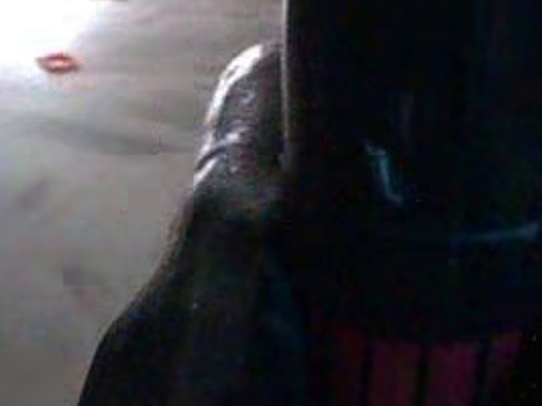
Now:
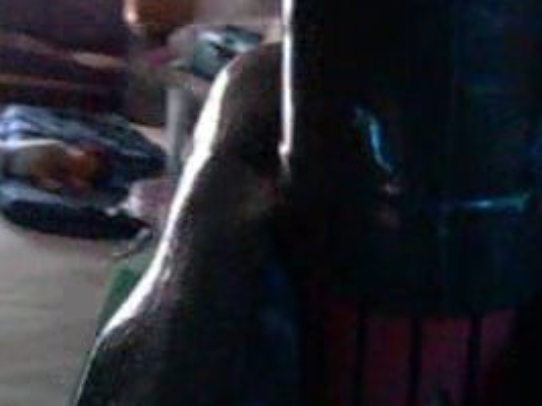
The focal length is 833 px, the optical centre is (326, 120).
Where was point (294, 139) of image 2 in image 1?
on the gripper
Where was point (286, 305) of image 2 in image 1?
on the gripper
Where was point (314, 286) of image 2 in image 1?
on the gripper
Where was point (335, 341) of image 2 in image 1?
on the gripper
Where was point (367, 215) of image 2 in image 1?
on the gripper
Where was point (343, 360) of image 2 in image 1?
on the gripper
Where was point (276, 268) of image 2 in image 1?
on the gripper
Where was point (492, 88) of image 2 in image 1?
on the gripper
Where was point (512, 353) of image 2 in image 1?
on the gripper
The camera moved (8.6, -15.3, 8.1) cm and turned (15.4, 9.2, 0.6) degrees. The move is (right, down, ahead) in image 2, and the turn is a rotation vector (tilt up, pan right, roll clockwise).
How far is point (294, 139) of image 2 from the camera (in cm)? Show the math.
Same point in image 1: it moves with the camera, so can't triangulate
Estimated depth: about 6.5 cm
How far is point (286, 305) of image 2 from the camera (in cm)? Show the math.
Same point in image 1: it moves with the camera, so can't triangulate
Estimated depth: about 6.2 cm
